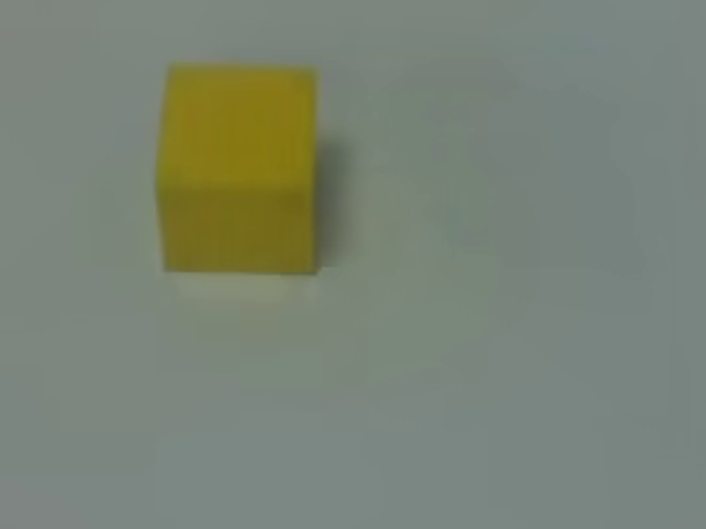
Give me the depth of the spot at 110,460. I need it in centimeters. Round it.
38
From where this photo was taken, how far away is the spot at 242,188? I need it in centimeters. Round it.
39
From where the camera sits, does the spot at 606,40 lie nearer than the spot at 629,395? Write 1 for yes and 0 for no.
0
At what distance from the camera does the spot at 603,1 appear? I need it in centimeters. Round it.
48
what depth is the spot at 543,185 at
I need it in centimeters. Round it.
43
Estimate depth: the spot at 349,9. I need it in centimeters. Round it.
47
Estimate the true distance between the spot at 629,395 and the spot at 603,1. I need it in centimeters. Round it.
14
